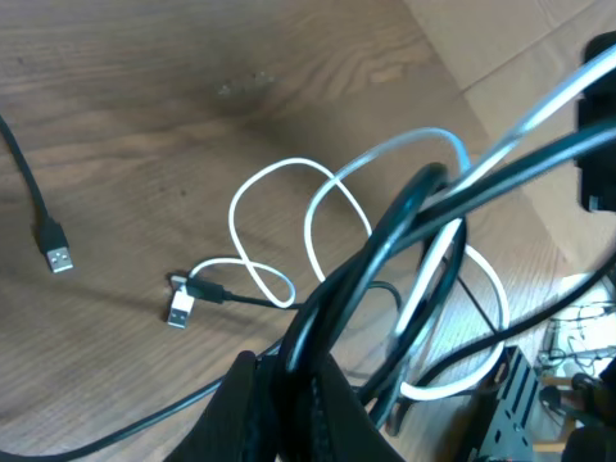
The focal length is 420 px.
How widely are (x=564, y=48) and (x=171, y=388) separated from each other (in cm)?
75.4

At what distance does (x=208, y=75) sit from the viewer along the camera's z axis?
0.401m

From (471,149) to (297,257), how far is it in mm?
466

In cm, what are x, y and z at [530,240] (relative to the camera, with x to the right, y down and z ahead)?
(37.7, 1.6, 72.1)

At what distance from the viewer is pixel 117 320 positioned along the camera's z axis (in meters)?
0.267

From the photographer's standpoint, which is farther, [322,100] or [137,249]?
[322,100]

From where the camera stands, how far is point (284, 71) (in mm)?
478

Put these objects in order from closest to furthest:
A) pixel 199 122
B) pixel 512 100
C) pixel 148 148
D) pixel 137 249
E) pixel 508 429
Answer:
pixel 137 249
pixel 148 148
pixel 199 122
pixel 508 429
pixel 512 100

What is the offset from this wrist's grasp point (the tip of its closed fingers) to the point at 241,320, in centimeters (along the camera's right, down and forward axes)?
(-4.7, 3.6, 22.9)

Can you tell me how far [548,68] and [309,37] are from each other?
42.7 cm

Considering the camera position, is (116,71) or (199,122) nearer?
(116,71)

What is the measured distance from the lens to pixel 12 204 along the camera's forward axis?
253 mm

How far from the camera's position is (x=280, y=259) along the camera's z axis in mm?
371

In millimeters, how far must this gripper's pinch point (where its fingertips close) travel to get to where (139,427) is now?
206

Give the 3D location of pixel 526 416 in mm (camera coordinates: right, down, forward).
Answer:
(238, 203, 462)

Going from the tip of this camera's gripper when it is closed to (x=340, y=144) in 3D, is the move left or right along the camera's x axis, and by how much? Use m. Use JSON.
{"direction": "right", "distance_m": 0.043}

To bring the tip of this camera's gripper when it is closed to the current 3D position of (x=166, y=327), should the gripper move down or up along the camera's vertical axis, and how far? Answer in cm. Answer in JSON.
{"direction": "down", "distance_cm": 3.4}

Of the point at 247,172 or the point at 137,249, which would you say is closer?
the point at 137,249

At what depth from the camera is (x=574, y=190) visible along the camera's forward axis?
2.450ft

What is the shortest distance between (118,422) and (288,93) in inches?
14.23

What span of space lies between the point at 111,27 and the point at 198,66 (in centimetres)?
8.1

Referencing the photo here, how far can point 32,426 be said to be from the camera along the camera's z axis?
0.720ft

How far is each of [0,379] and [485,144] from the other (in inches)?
30.28

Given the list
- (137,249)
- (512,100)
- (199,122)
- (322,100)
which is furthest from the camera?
(512,100)

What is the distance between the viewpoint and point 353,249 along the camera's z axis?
43.6 cm

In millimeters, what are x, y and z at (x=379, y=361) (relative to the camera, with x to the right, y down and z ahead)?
(67, 124, 399)

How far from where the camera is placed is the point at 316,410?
0.236ft
